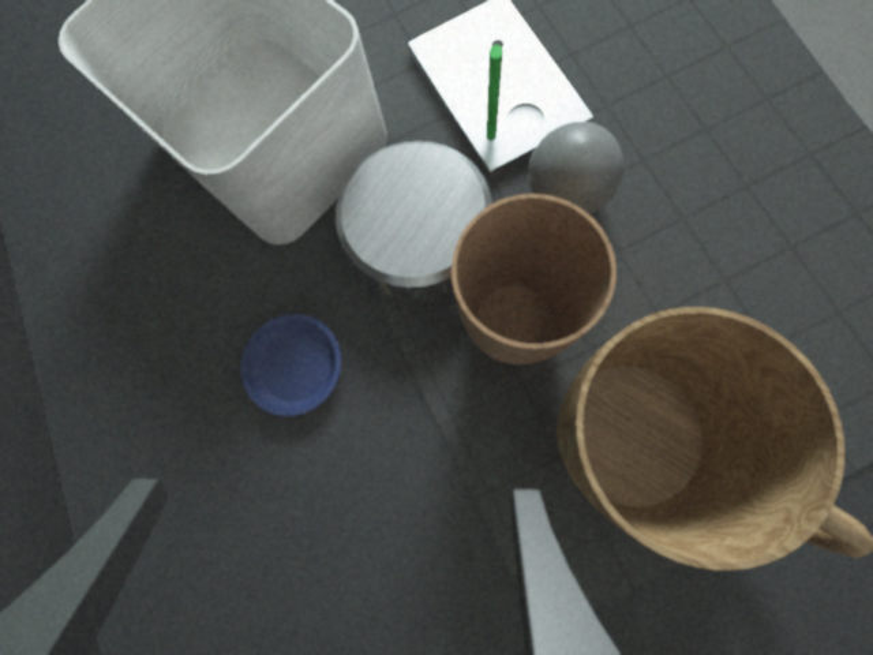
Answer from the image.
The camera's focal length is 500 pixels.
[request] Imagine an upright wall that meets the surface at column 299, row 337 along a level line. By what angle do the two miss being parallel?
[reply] 88°.
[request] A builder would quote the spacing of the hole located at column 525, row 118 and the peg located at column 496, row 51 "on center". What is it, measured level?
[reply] 0.9 inches.
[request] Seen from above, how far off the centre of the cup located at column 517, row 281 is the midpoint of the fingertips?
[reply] 3.6 inches.
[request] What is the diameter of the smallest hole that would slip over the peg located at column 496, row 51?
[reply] 0.3 inches.
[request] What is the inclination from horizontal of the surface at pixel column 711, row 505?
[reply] 84°.
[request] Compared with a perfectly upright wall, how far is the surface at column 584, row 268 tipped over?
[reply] 3°.
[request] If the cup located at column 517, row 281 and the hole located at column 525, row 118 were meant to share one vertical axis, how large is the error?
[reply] 4.9 inches.
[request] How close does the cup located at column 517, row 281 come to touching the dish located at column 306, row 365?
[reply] 2.9 inches.
